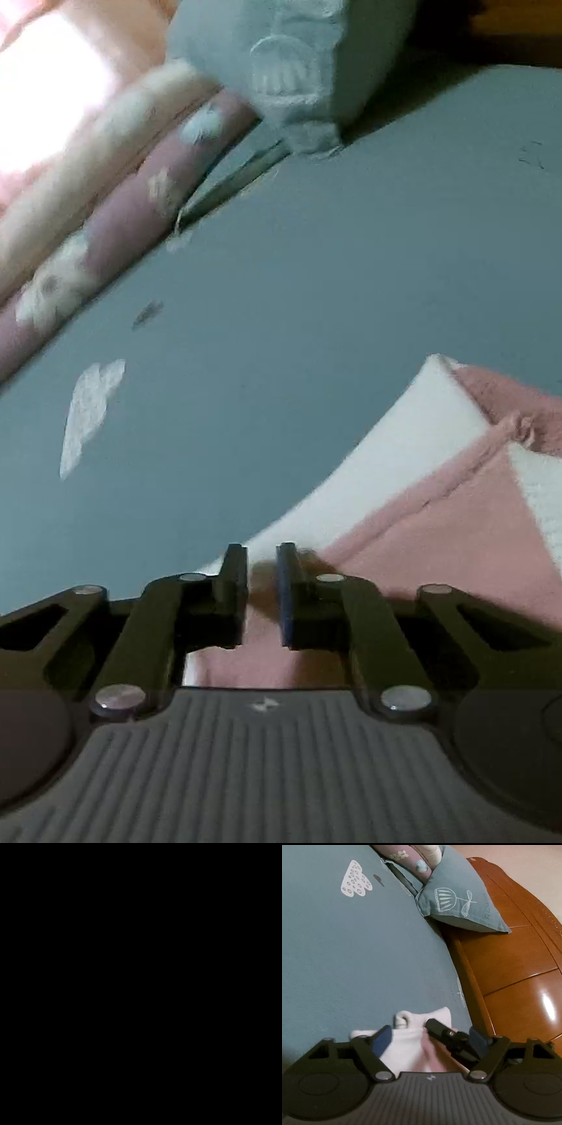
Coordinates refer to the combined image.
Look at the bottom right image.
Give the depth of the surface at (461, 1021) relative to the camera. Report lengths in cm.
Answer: The surface at (461, 1021) sits about 44.4 cm away.
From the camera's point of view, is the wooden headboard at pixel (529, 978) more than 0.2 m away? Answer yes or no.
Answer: Yes
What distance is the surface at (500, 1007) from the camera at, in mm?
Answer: 523 mm.
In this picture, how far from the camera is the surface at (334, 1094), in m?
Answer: The camera is 0.045 m from the surface at (334, 1094).
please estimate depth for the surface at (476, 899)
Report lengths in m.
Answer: 0.541 m, roughly.
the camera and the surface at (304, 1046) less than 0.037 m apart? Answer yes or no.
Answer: No
